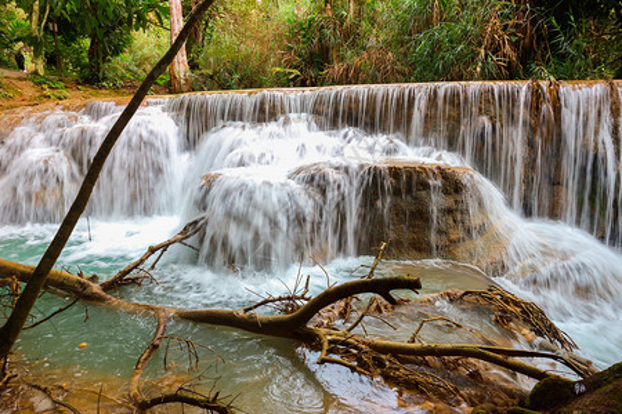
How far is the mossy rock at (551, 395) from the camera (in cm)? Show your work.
Edges: (525, 400), (576, 382)
Real span ≈ 21.7 cm
Span in pixels = √((576 − 525)² + (400 − 382)²) = 54 px
Focal length ≈ 350 px
Distance = focal length × real span / span in pixels = 350 × 21.7 / 54 = 140.6 cm
